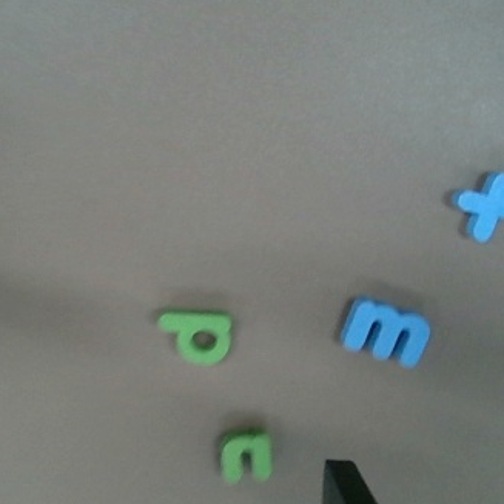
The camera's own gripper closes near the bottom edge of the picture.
Pick whichever of the small blue cross-shaped letter at pixel (487, 207) and the small green letter at pixel (190, 327) is closer to the fingertips.

The small green letter

